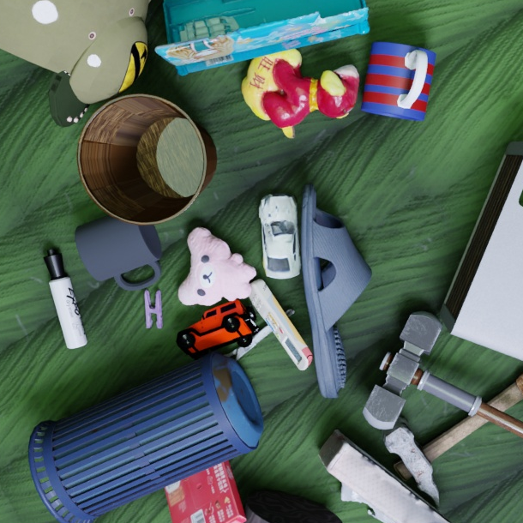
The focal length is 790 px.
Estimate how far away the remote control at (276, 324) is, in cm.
96.3
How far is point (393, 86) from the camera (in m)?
0.85
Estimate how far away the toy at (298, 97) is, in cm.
91.9
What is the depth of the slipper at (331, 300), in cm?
94.2
